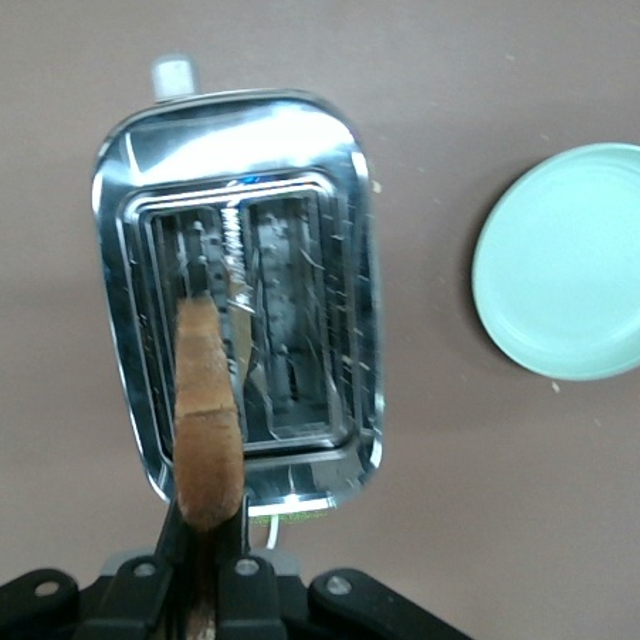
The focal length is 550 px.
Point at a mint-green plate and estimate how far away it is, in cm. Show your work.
Location: (583, 264)
Edges: (582, 146), (582, 379)
Size in the image = 379 − 146 = 233 px
True size ≈ 20.0 cm
Depth = focal length × true size ÷ size in the image = 550 × 20.0 ÷ 233 = 47.2 cm
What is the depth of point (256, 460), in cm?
33.0
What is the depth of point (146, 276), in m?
0.299
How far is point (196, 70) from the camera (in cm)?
44.2
